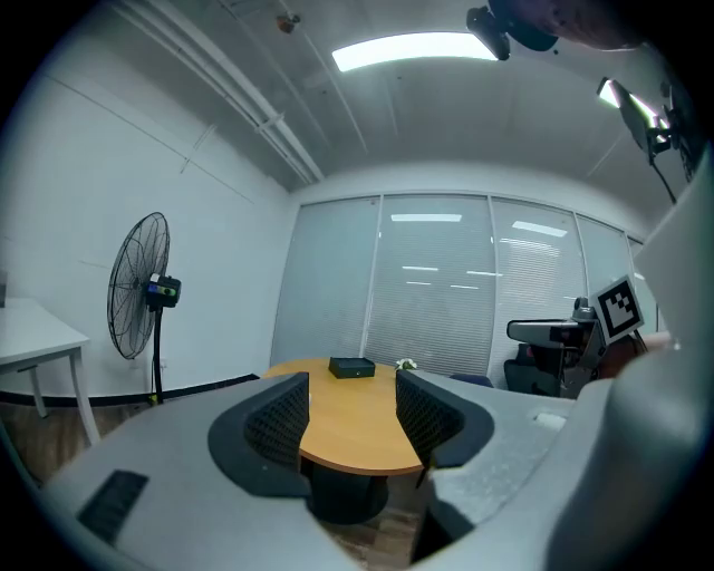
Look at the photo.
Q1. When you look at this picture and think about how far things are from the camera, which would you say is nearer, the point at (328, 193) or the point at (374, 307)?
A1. The point at (374, 307).

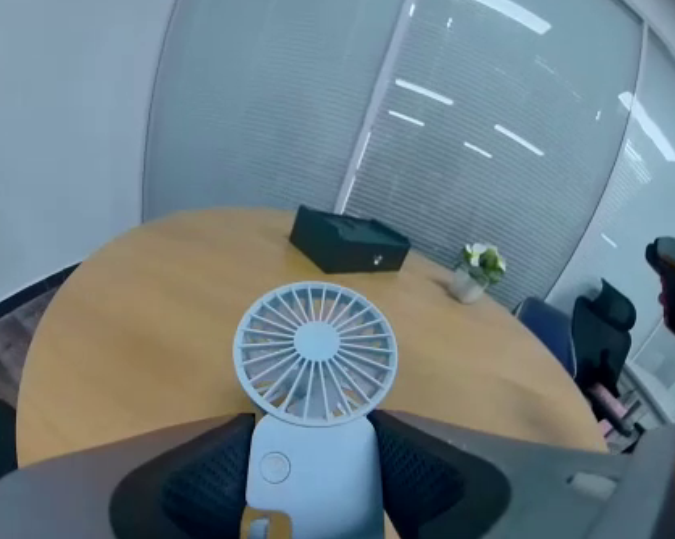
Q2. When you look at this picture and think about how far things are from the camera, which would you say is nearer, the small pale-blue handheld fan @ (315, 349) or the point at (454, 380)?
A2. The small pale-blue handheld fan @ (315, 349).

